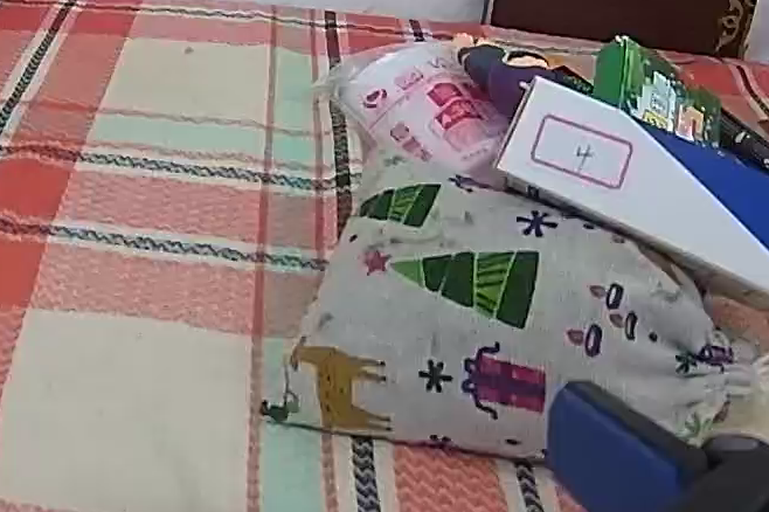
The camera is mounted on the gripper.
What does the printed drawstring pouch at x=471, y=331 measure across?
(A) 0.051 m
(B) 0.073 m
B

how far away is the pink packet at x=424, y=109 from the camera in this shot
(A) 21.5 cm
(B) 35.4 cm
B

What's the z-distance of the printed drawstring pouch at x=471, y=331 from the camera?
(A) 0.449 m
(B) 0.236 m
B

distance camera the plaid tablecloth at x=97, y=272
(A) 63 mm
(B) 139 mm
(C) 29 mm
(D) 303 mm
D

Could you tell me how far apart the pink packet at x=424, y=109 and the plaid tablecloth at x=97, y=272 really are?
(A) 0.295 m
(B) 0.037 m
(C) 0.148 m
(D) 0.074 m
C

